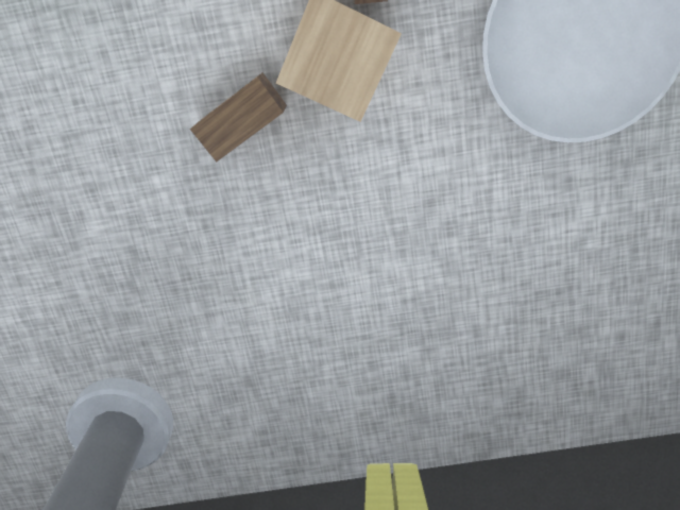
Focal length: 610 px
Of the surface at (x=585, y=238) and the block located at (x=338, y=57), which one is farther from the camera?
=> The surface at (x=585, y=238)
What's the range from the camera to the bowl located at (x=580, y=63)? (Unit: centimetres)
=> 43.2 centimetres
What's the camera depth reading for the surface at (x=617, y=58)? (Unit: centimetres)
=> 43.1 centimetres
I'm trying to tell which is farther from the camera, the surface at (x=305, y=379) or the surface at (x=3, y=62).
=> The surface at (x=305, y=379)
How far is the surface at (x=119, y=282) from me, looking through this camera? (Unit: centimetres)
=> 49.9 centimetres
